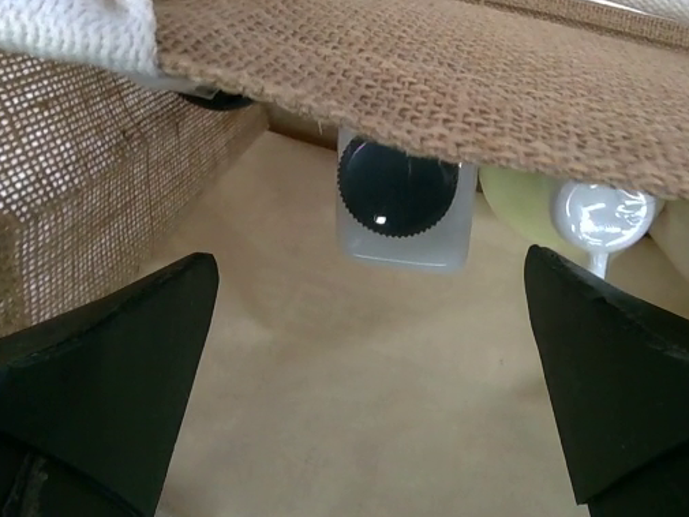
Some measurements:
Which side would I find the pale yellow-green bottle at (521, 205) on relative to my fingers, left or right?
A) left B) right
B

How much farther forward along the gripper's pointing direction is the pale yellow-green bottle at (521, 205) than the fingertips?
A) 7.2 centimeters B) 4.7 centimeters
B

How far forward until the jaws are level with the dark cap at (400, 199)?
1.8 centimeters.

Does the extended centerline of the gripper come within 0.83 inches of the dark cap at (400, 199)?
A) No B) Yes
B

